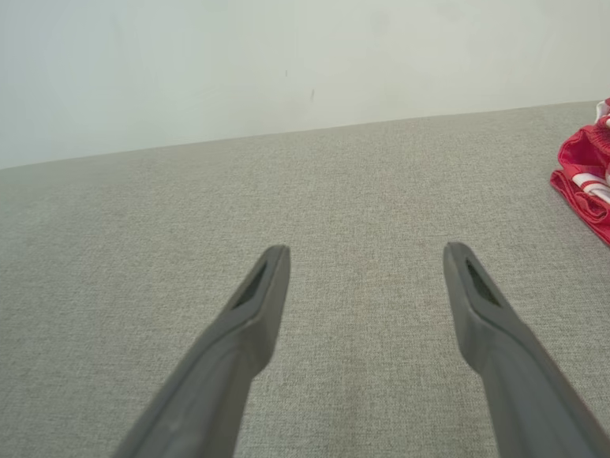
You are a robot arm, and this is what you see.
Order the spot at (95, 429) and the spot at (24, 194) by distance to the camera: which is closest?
spot at (95, 429)

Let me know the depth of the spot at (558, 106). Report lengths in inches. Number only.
16.2

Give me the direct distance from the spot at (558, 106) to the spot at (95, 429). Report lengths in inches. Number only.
20.2

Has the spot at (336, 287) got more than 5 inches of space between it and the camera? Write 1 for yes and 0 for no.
1

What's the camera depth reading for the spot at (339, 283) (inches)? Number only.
9.2

